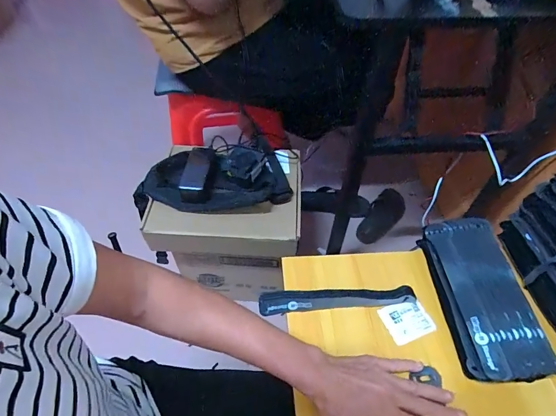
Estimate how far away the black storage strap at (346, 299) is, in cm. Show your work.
Edges: (259, 305), (414, 291)
True span ≈ 20.3 cm
Span in pixels = sqrt((414 - 259)^2 + (305 - 291)^2) = 156 px
Focal length ≈ 340 px
Distance from the camera = focal length * true span / span in pixels = 340 * 20.3 / 156 = 44.2 cm
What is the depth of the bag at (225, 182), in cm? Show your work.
Edges: (133, 194), (288, 181)
True span ≈ 34.8 cm
Span in pixels = sqrt((288 - 133)^2 + (194 - 181)^2) = 156 px
Distance from the camera = focal length * true span / span in pixels = 340 * 34.8 / 156 = 75.8 cm
